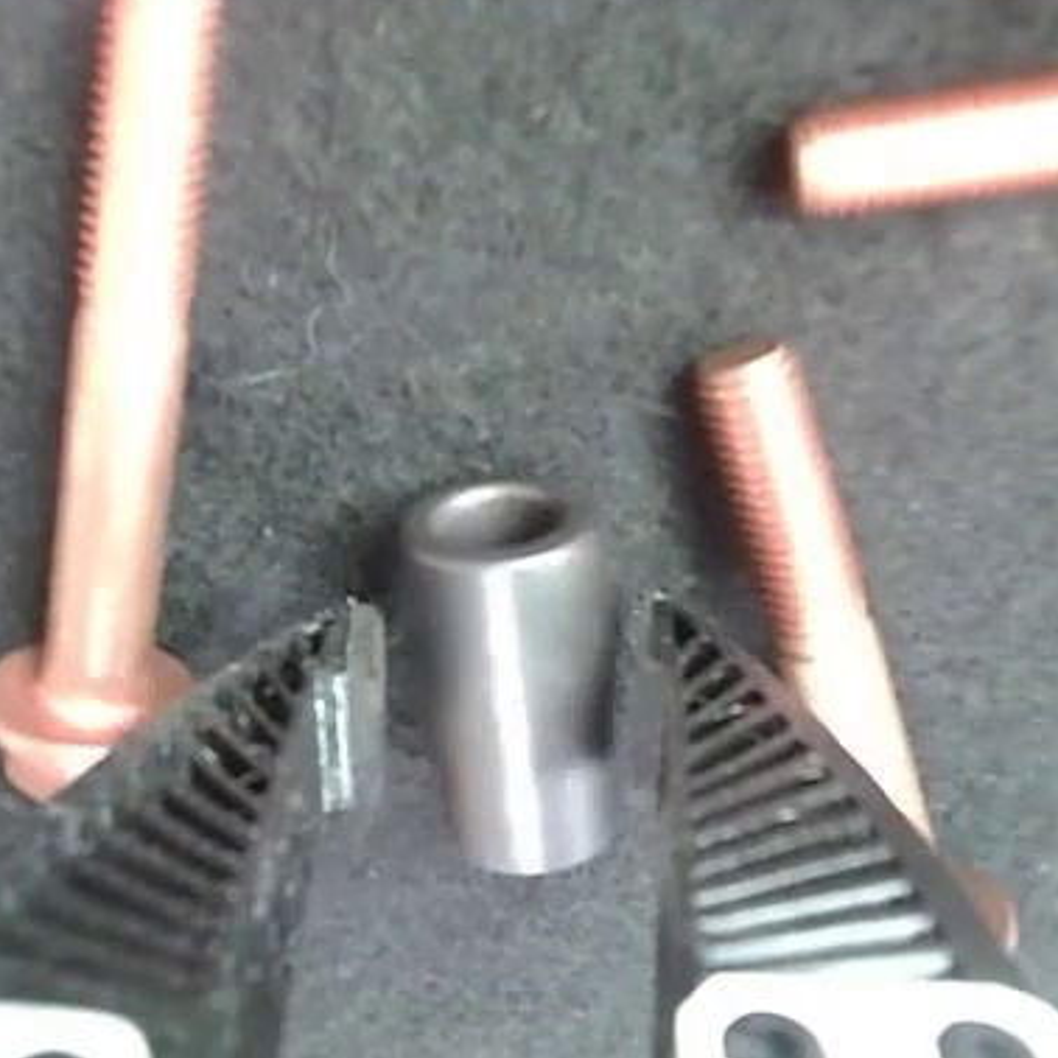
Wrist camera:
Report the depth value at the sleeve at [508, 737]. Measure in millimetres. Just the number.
120
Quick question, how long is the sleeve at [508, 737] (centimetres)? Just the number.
3.9
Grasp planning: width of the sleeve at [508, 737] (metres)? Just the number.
0.019
